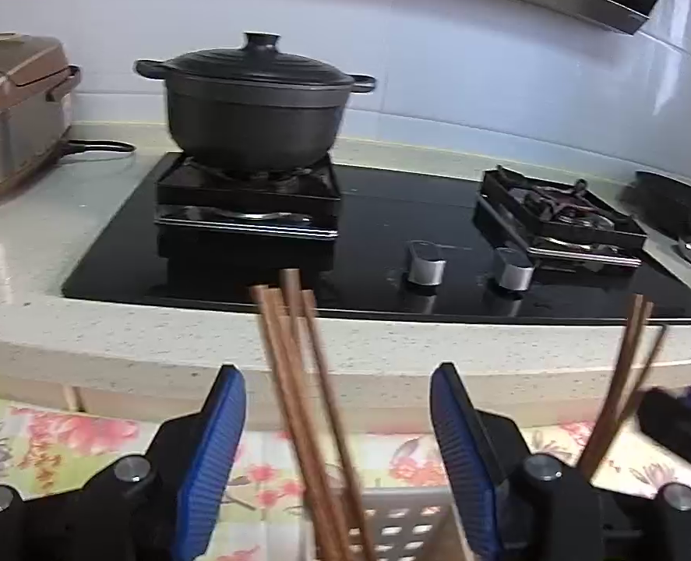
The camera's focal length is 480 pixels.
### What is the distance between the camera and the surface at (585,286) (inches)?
21.5 in.

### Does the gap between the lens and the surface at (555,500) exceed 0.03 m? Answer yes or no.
Yes.

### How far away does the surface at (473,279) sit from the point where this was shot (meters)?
0.515 m.

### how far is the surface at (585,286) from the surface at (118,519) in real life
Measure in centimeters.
58.4 cm.

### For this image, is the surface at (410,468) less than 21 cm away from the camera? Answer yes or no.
No.

